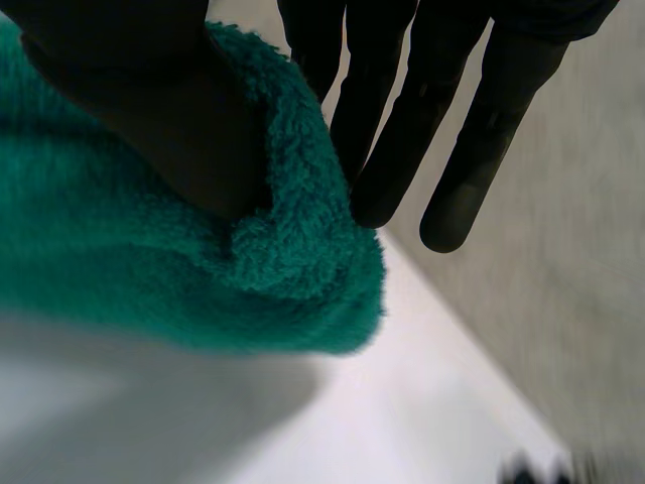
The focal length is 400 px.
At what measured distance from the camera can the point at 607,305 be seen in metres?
0.56

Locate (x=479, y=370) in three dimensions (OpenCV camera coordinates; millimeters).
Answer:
(226, 186, 558)

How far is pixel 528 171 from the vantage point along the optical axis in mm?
605

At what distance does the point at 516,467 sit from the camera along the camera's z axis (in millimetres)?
415

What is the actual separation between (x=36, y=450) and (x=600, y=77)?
0.72 m

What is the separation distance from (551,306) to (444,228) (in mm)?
573

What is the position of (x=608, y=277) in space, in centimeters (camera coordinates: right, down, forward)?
(40.9, 5.5, 55.7)

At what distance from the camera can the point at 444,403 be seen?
39.9 centimetres

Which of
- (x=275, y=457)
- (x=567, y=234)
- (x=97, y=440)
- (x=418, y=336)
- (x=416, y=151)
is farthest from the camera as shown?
(x=567, y=234)

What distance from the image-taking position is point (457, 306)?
25.90 inches

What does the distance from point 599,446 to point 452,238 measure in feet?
2.11

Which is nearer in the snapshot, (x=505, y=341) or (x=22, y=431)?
(x=22, y=431)

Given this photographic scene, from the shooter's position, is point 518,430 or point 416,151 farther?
point 518,430

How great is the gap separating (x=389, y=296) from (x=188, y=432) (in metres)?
0.34

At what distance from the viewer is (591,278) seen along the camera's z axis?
1.859ft

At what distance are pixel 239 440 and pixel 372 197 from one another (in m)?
0.15

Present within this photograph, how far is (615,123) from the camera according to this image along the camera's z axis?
21.73 inches

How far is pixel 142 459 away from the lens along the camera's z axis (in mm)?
167

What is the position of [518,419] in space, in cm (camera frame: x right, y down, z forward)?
(26.9, 24.4, 53.0)

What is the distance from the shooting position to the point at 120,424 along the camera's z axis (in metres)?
0.17

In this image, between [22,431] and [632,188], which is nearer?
[22,431]

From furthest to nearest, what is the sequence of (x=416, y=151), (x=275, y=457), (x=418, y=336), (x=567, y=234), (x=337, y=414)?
1. (x=567, y=234)
2. (x=418, y=336)
3. (x=337, y=414)
4. (x=275, y=457)
5. (x=416, y=151)

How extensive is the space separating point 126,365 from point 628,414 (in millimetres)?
659
